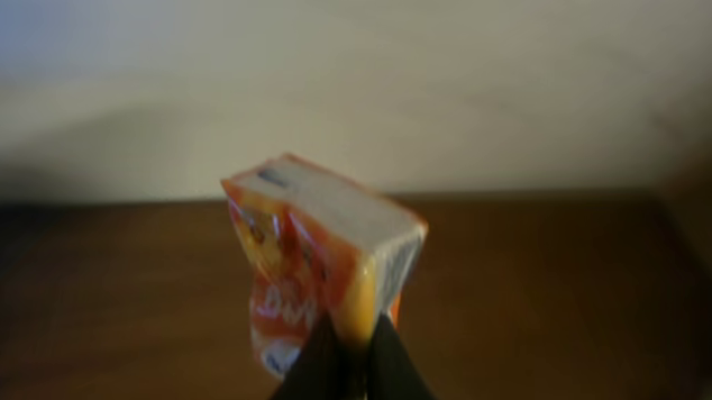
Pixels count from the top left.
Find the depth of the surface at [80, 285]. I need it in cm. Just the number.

24.3

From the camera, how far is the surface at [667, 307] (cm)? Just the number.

42.8

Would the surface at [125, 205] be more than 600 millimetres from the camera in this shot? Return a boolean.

false

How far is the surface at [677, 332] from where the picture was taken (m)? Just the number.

0.413

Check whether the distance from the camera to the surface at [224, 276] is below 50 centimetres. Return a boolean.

true

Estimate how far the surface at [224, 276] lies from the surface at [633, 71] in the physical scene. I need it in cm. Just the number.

40.6

